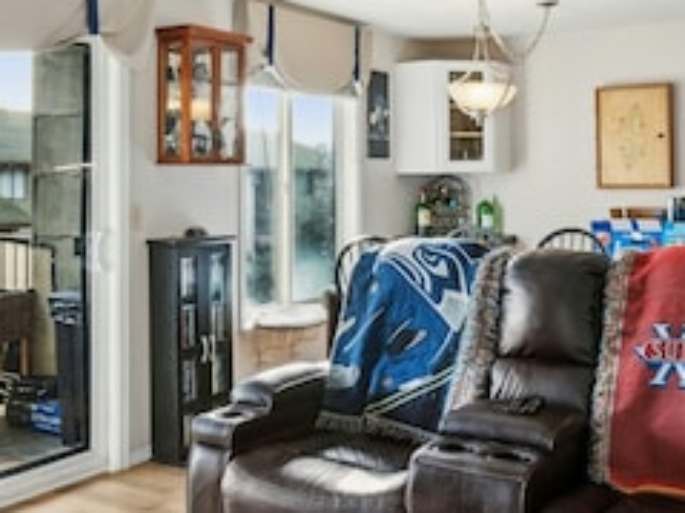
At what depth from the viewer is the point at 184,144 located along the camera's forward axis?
441 cm

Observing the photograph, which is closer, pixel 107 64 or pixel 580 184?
pixel 107 64

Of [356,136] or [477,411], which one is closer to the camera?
[477,411]

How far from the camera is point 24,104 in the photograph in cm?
398

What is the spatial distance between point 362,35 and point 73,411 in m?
3.09

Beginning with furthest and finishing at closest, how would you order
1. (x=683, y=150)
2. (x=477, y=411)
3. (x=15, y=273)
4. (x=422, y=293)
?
1. (x=683, y=150)
2. (x=15, y=273)
3. (x=422, y=293)
4. (x=477, y=411)

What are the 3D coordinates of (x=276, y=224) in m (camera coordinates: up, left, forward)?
(0.20, 0.42, 5.64)

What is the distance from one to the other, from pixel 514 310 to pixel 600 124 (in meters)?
3.71

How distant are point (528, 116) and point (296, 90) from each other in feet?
6.45

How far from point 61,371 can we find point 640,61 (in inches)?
167

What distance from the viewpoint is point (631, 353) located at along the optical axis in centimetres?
273

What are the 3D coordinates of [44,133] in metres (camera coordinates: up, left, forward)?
(0.56, 1.36, 4.08)

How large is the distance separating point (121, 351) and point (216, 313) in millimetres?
539

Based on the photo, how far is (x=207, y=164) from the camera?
465cm

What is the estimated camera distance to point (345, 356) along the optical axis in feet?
10.7

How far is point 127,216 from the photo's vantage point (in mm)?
4281

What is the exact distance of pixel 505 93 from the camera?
5003mm

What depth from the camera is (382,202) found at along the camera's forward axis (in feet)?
21.4

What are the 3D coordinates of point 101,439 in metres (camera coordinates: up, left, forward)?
(-0.87, 1.15, 4.32)

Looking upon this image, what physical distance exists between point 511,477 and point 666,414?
56 cm

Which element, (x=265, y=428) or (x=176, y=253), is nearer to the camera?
(x=265, y=428)

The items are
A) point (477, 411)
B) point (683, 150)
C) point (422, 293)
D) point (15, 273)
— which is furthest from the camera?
point (683, 150)

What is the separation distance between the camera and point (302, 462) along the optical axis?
2.84 m
